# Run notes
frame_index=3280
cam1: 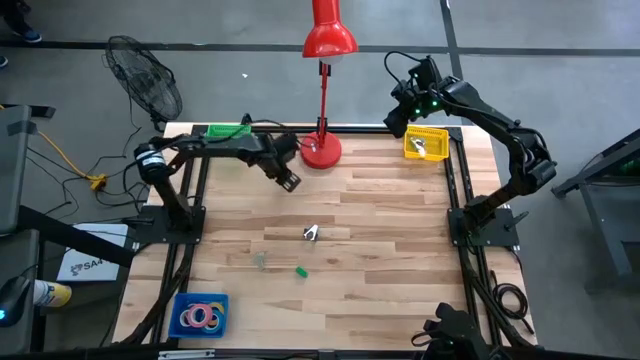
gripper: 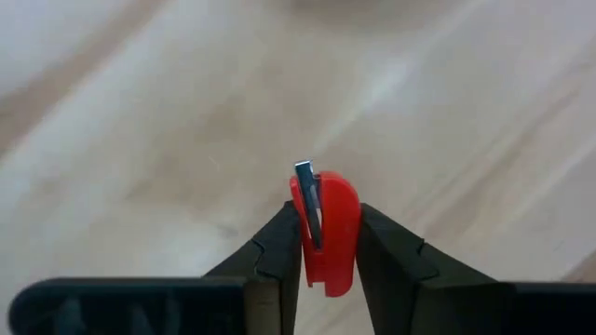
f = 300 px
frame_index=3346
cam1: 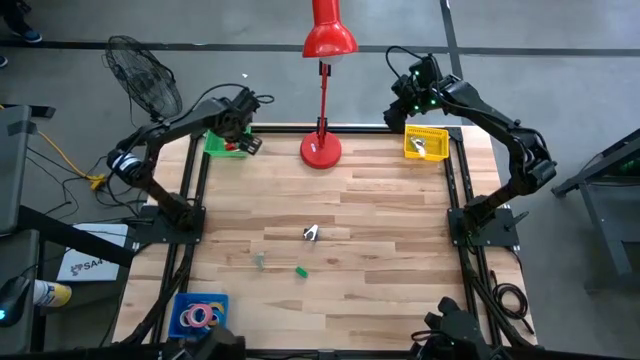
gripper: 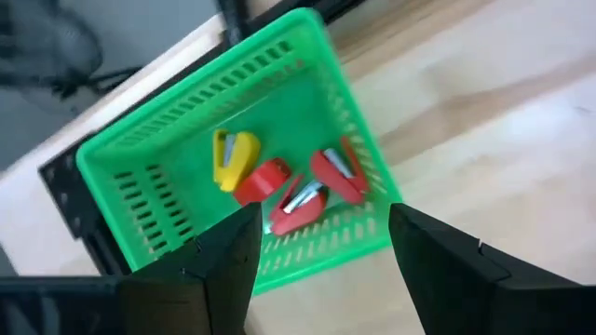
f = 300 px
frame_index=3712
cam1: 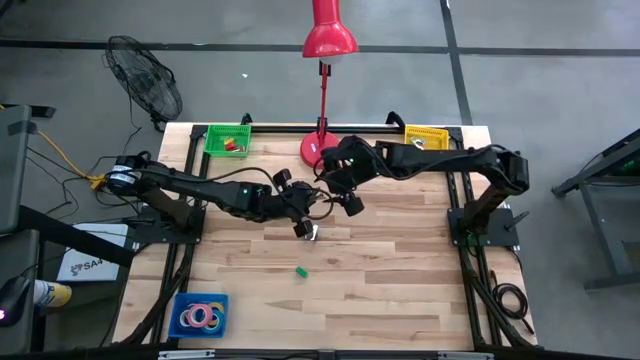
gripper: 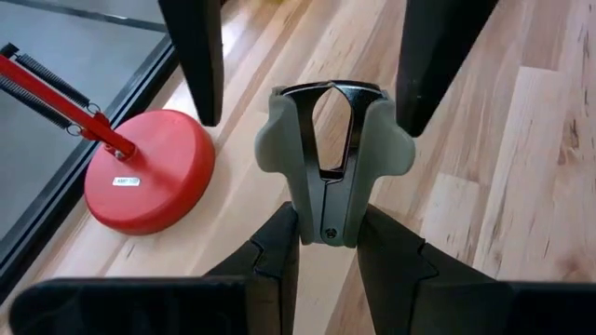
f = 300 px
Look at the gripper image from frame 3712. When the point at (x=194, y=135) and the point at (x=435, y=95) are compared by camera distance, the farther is the point at (x=194, y=135).
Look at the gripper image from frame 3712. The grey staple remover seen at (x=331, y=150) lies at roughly 31 cm from the camera.
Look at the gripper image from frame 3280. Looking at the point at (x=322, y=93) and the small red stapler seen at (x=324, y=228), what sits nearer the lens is the small red stapler seen at (x=324, y=228).
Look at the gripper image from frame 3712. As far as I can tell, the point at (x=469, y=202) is 26 cm from the camera.
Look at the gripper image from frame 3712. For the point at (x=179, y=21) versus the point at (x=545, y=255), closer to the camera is the point at (x=179, y=21).
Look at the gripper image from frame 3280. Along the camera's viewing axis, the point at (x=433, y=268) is 6 cm out.
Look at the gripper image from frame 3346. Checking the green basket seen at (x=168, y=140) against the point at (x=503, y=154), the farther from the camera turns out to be the green basket seen at (x=168, y=140).
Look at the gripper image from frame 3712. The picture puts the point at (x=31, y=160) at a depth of 166 cm.
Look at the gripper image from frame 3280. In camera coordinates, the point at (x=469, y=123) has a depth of 14 cm.
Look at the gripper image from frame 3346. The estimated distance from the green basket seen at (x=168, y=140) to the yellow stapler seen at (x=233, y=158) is 5 cm.
